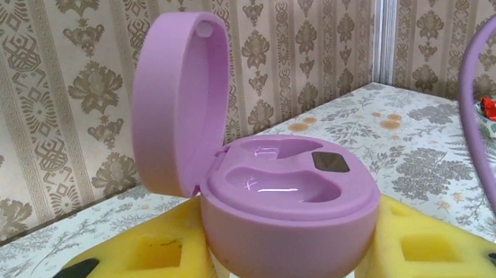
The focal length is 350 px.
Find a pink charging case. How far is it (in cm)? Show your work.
Location: (289, 203)
Opposite edges: (139, 59), (349, 272)
Apparent size = √((349 − 139)² + (272 − 59)²) = 299 px
Real size ≈ 5.6 cm
Depth = focal length × real size ÷ apparent size = 350 × 5.6 ÷ 299 = 6.6 cm
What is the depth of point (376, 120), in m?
0.719
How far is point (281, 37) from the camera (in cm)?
70.0
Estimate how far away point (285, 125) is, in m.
0.710
